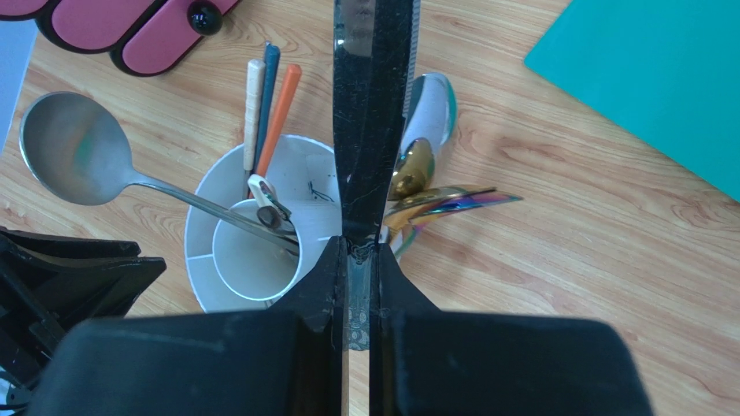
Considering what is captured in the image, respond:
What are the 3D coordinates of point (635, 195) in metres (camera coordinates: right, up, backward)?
(0.200, 0.008, -0.273)

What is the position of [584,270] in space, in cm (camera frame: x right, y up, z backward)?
(16.7, -4.8, -28.2)

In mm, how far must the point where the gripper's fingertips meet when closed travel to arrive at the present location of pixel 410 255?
177

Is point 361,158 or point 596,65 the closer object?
point 361,158

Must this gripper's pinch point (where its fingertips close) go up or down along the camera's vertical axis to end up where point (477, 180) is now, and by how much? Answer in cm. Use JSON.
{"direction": "up", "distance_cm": 3.9}

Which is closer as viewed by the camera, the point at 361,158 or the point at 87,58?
the point at 361,158

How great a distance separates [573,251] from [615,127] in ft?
0.323

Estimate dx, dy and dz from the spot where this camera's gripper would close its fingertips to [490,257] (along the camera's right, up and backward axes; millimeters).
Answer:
(102, -24, -152)

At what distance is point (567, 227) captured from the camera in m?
0.286

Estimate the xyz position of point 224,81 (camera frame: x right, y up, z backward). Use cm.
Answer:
(-14.3, 12.6, -37.5)

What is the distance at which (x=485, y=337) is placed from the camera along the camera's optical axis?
0.108 ft

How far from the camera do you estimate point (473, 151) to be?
0.306 m

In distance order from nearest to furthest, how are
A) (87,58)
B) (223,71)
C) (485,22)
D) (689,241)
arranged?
1. (689,241)
2. (485,22)
3. (223,71)
4. (87,58)

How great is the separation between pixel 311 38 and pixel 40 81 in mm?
359

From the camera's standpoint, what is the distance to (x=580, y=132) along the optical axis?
284 mm

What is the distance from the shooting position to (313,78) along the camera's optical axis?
347 mm

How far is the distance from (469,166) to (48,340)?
29.8cm

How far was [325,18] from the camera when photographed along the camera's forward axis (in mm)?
344

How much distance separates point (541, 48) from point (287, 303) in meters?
0.292

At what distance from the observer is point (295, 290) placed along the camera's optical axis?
3.76 inches

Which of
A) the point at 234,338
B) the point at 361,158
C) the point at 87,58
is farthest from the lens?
the point at 87,58

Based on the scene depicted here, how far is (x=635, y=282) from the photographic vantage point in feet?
0.894

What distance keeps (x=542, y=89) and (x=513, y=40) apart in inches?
1.86

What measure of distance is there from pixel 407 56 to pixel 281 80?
0.295m

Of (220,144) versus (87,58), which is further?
(87,58)

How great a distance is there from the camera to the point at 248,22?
0.367 metres

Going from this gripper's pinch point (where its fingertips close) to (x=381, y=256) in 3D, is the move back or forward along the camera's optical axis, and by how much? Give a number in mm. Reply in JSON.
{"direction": "back", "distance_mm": 23}
